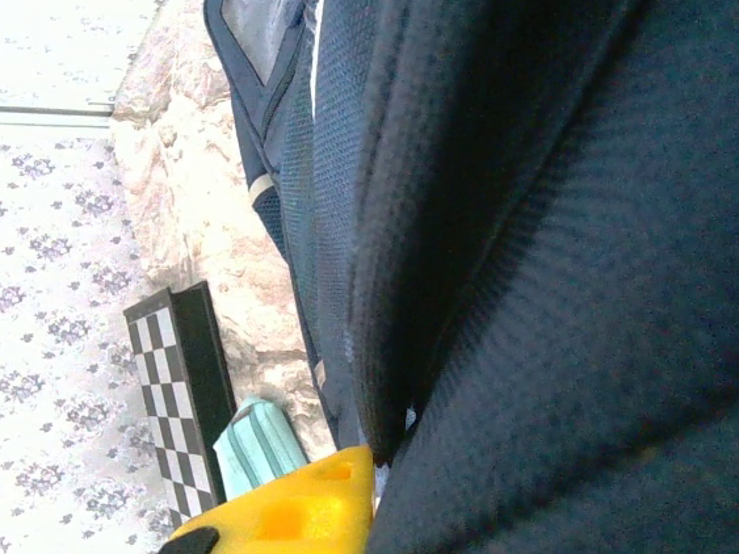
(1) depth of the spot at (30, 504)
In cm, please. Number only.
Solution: 62.5
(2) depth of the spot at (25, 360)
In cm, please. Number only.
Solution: 65.2
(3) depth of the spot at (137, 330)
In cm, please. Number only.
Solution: 63.6
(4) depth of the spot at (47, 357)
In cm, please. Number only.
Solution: 66.8
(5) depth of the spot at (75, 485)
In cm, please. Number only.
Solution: 65.6
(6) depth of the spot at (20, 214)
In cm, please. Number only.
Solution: 68.4
